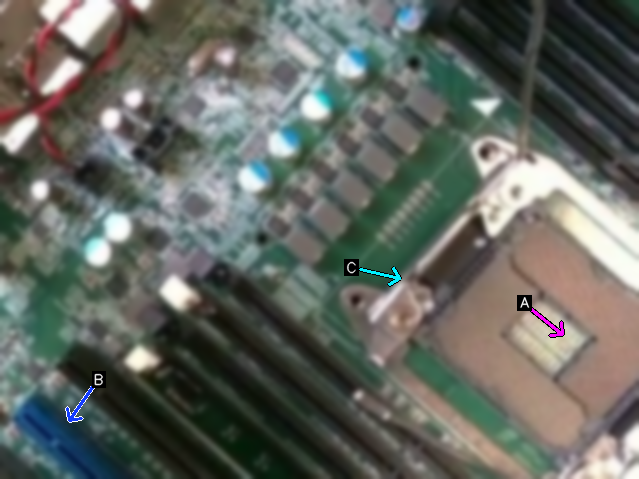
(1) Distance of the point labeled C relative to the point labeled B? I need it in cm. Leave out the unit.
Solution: 10.8
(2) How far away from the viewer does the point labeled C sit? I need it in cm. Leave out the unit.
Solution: 20.1
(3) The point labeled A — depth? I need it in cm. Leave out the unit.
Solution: 20.0
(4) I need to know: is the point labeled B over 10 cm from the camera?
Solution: yes
